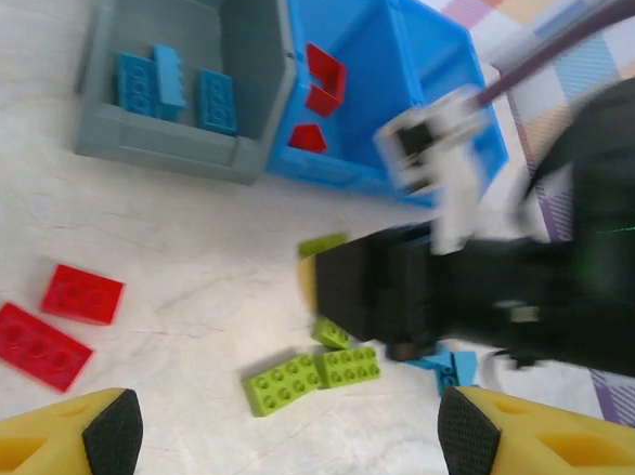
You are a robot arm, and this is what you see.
If someone looks at this photo as it is, which side, right or left, should they search for the small light blue brick at [217, 117]?
left

Taking the gripper as zero, is the small light blue brick at [217, 117]'s sideways error toward the camera's left or right?
left

